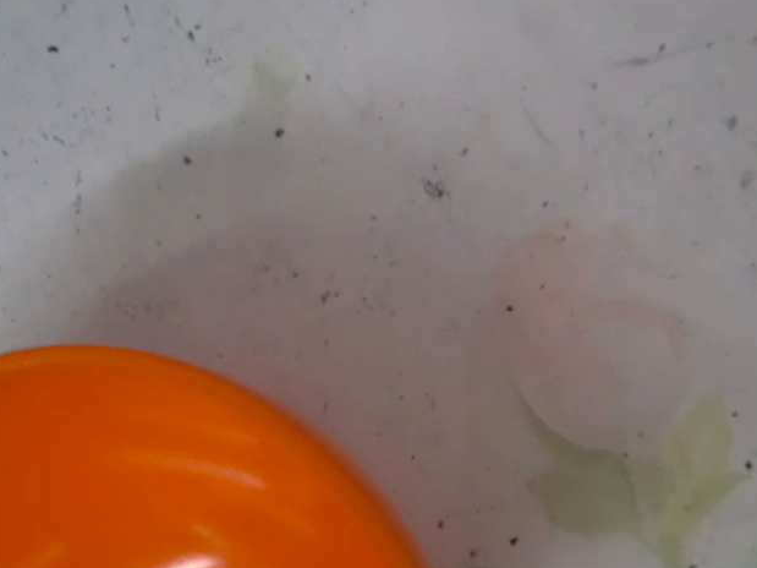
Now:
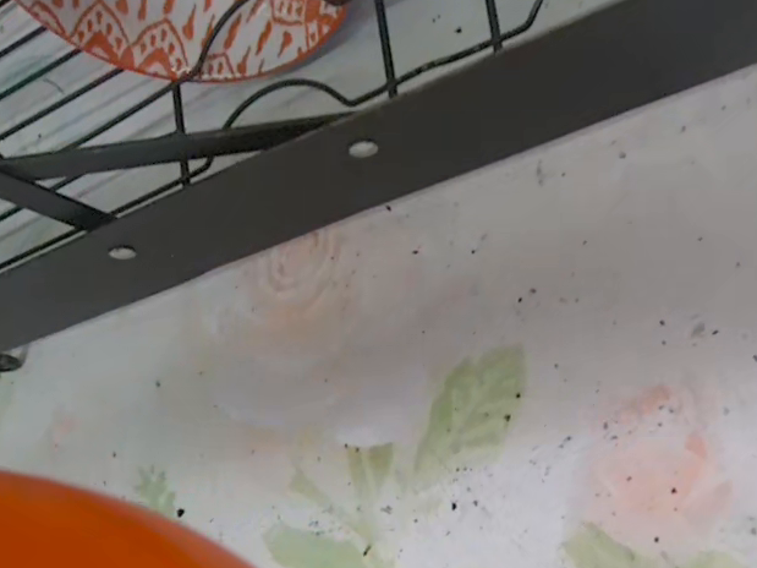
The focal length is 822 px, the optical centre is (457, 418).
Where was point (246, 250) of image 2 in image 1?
out of view
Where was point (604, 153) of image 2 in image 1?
out of view
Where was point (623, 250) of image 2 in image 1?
out of view
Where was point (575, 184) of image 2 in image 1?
out of view
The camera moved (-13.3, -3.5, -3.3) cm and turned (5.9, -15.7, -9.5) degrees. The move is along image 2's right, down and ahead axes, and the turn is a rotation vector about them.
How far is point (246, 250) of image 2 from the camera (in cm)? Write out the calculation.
Match in image 1: out of view, so can't triangulate
Depth ≈ 28.3 cm
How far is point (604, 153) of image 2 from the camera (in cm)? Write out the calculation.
Match in image 1: out of view, so can't triangulate
Depth ≈ 26.0 cm
